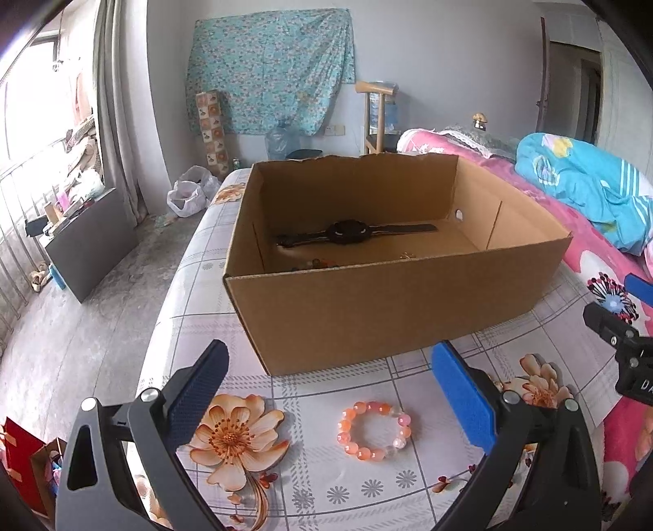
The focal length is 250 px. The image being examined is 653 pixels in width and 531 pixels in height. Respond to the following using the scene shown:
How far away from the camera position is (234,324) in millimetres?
243

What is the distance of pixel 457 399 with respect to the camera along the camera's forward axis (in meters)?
0.080

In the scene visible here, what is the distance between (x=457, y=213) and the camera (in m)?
0.358

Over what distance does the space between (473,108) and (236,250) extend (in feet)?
8.679

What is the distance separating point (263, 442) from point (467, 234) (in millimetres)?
380

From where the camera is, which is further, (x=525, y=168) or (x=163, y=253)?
(x=163, y=253)

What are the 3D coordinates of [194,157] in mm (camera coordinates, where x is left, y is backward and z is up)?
(1121, -1750, 1001)

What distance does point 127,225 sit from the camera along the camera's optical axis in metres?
1.172

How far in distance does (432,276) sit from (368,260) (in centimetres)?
17.2

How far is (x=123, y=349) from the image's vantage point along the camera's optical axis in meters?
0.723

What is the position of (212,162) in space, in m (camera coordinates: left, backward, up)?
(0.917, -1.710, 0.902)

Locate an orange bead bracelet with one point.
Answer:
(373,429)

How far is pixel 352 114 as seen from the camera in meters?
1.781

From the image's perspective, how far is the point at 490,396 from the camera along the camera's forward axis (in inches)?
2.54

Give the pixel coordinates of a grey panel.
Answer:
[89, 245]

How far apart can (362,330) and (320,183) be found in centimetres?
21.9

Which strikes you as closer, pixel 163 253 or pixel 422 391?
pixel 422 391

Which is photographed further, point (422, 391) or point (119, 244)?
point (119, 244)

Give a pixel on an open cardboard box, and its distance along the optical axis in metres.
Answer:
(391, 306), 0.156 metres

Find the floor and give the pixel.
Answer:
[102, 323]

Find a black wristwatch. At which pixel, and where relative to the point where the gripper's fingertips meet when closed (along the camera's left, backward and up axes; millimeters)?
(351, 234), offset (-33, -201, 90)

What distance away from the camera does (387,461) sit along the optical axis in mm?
144
